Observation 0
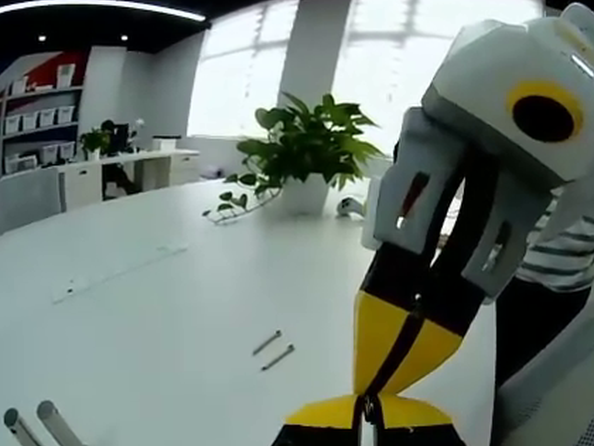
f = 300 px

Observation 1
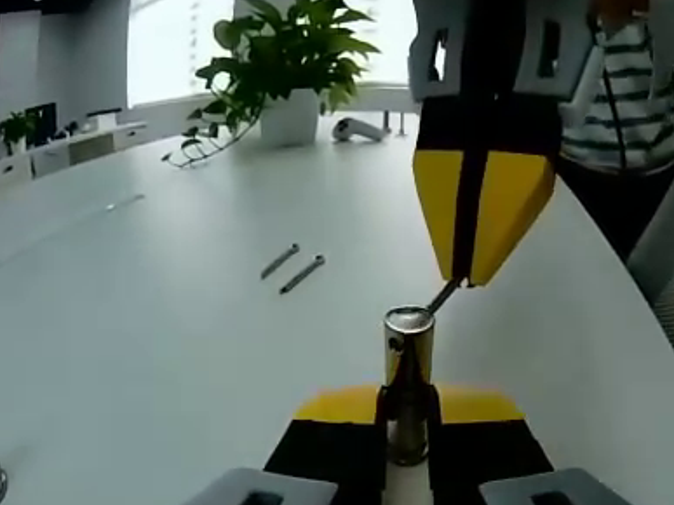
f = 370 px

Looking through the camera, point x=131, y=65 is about 330 cm away.
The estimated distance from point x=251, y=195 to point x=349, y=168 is 19 cm.
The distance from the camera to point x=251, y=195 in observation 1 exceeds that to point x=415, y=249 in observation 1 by 16 cm.
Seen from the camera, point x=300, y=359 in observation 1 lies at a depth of 18 cm.
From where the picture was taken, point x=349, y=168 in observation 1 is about 58 cm away.
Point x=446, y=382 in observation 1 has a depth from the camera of 15 cm.
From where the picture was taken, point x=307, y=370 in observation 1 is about 17 cm away.
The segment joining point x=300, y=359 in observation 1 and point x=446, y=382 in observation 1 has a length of 7 cm.
